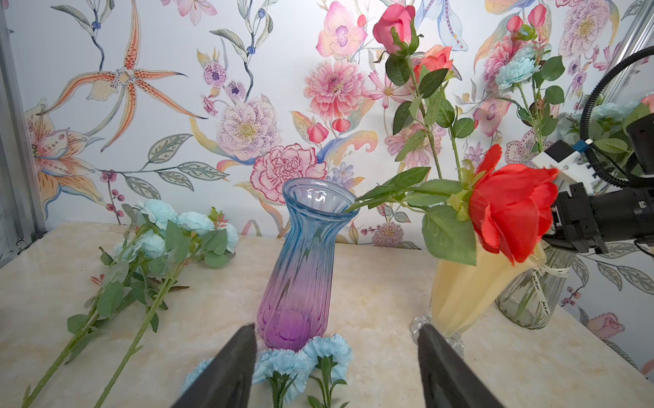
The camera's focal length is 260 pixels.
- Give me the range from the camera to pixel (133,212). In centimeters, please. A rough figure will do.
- The scene depth at pixel (133,212) is 43 cm.
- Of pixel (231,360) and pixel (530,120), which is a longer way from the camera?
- Ranking pixel (231,360) and pixel (530,120) by depth, the farther comes out as pixel (530,120).
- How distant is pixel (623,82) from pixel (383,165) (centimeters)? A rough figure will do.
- Pixel (623,82) lies at a distance from pixel (383,165) of about 65 cm.
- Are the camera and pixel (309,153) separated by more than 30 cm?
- Yes.
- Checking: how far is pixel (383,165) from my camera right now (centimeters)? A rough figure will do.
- The depth of pixel (383,165) is 59 cm.
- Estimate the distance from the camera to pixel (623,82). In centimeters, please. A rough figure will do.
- From where the picture was taken, pixel (623,82) is about 61 cm away.
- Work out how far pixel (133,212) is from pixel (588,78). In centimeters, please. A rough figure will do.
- Measured point to point, pixel (133,212) and pixel (588,78) are 104 cm apart.
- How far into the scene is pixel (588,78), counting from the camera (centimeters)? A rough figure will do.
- The depth of pixel (588,78) is 62 cm.
